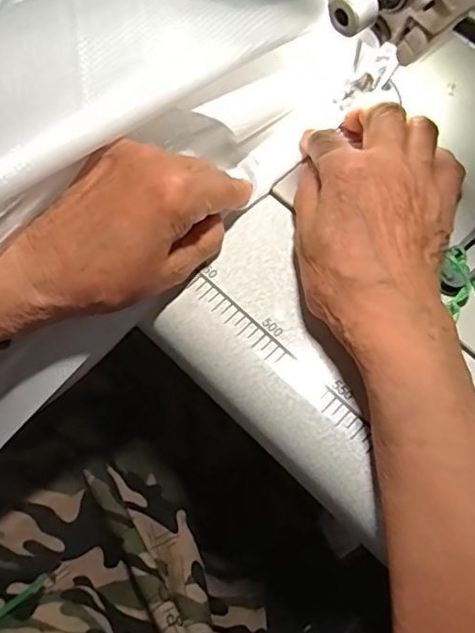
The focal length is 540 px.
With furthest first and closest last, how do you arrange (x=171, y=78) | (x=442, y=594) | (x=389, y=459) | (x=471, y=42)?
(x=471, y=42) > (x=171, y=78) > (x=389, y=459) > (x=442, y=594)

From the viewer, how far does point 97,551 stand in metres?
0.439

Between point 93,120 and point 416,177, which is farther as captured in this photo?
point 416,177

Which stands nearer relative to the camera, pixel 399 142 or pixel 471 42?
pixel 399 142

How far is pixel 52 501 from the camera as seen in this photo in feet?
1.506

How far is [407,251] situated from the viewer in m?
0.256

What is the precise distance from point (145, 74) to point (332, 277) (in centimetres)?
13.1

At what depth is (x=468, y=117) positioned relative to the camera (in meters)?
0.340

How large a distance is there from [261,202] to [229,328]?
0.079 metres

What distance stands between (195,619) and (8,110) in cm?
35.2

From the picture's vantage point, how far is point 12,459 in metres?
0.470

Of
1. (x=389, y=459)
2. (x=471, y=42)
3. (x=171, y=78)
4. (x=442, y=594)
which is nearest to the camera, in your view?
(x=442, y=594)

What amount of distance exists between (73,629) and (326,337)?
262 millimetres

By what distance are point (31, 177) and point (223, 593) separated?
411 millimetres

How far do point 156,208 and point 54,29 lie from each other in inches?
3.95

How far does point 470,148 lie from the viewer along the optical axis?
0.330 metres

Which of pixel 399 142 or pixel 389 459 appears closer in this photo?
pixel 389 459

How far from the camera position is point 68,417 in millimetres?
488

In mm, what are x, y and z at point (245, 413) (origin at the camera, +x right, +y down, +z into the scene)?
(5, 52, 287)

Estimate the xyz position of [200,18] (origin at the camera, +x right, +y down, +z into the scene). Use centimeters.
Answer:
(-1.8, -14.9, 28.3)

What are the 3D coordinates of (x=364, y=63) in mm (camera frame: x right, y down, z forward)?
(75, -148, 325)

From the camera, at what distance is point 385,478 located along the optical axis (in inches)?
9.17

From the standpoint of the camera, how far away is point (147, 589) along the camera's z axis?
39.3 centimetres
